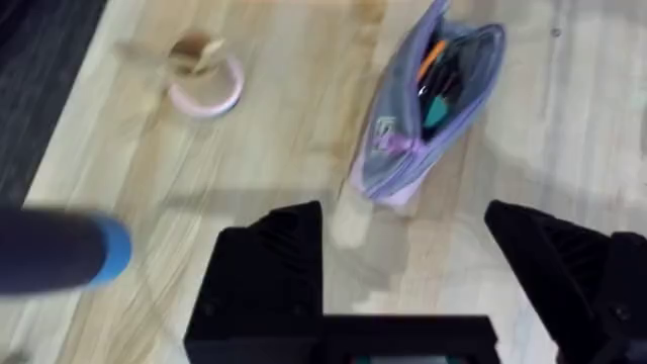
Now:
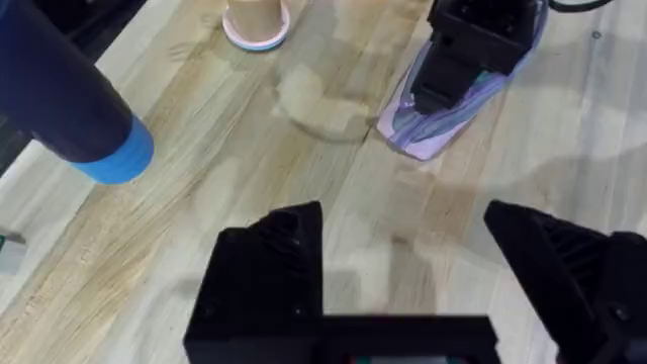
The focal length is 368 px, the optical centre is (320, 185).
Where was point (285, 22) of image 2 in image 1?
[237, 80]
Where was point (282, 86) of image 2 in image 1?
[248, 148]
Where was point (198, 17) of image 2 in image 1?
[141, 83]
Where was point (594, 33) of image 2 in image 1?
[554, 31]
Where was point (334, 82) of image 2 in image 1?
[299, 135]
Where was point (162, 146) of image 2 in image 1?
[139, 240]
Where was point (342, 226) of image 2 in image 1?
[330, 288]
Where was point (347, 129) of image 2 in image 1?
[322, 186]
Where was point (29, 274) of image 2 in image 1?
out of view
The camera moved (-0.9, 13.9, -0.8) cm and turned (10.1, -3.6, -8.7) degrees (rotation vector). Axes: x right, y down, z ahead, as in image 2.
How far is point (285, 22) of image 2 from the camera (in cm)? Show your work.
Same point in image 1: (237, 80)
Lens distortion: small
Corrected for the turn = (237, 80) rotated by (-10.1, 3.6, 8.7) degrees = (275, 139)
Disparity in y = 139 − 22 = 117 px
Pixels from centre = 139 − 185 = -46 px
Depth = (focal length × move down − pixels from centre × move ahead) / disparity = (368 × 13.9 − (-46) × (-0.8)) / 117 = (5115.2 − 36.8) / 117 = 5078.4 / 117 = 43.4 cm
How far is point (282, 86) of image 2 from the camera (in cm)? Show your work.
Same point in image 1: (248, 148)
Lens distortion: small
Corrected for the turn = (248, 148) rotated by (-10.1, 3.6, 8.7) degrees = (273, 204)
Disparity in y = 204 − 86 = 118 px
Pixels from centre = 204 − 185 = 19 px
Depth = (focal length × move down − pixels from centre × move ahead) / disparity = (368 × 13.9 − 19 × (-0.8)) / 118 = (5115.2 − (-15.2)) / 118 = 5130.4 / 118 = 43.5 cm
